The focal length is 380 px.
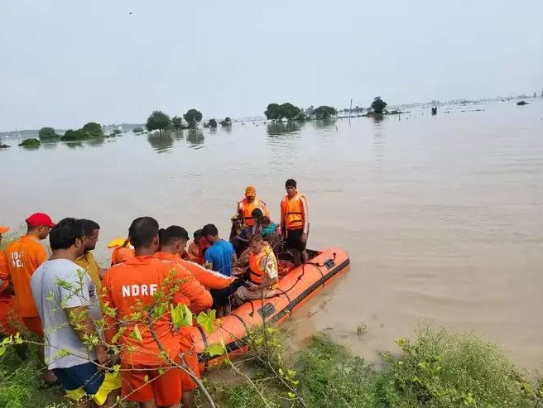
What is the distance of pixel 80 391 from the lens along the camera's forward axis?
233 centimetres

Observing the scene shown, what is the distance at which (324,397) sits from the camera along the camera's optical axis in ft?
9.28

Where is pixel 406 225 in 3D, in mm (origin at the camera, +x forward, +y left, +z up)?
(8242, -2937, -469)

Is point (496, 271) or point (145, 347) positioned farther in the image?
point (496, 271)

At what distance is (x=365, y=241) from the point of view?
7.55 meters

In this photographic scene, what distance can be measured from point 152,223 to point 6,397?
71.6 inches

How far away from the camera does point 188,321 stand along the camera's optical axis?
4.56 feet

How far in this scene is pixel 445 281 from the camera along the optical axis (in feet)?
18.6

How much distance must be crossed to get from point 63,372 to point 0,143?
65.2m

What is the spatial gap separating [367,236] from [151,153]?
23.8m

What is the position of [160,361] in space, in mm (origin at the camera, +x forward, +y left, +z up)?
(2009, 592, -841)

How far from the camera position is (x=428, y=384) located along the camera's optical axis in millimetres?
2784

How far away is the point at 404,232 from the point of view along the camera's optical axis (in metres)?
7.86

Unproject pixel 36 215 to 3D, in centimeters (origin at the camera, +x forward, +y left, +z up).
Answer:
(288, 181, -9)

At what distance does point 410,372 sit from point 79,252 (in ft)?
8.61

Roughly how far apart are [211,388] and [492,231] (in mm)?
6430

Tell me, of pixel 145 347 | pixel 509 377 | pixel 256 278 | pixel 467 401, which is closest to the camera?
pixel 145 347

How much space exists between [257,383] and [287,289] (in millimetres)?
1836

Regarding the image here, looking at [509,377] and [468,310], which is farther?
[468,310]

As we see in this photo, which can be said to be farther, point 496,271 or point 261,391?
point 496,271

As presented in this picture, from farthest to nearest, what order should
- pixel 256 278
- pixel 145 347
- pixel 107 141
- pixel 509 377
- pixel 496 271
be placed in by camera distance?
pixel 107 141 → pixel 496 271 → pixel 256 278 → pixel 509 377 → pixel 145 347

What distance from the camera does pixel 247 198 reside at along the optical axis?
555 cm

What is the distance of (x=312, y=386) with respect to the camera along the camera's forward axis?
3.03m
